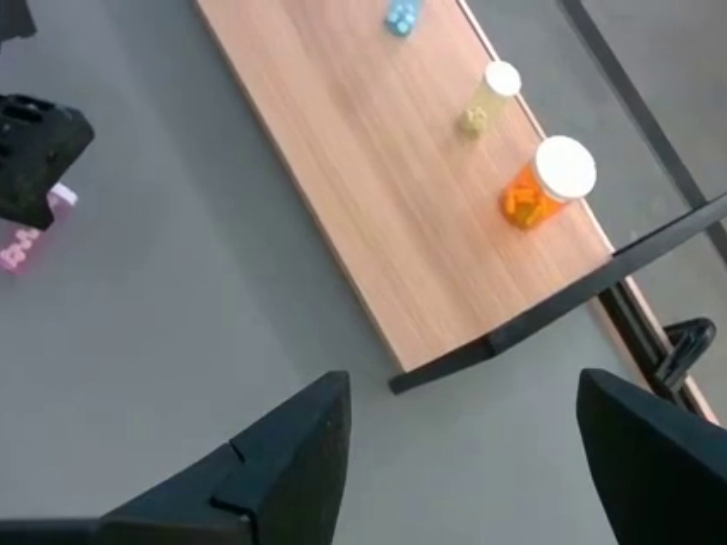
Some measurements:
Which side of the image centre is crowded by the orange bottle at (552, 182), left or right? Right
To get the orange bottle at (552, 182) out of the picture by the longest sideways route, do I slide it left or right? Left
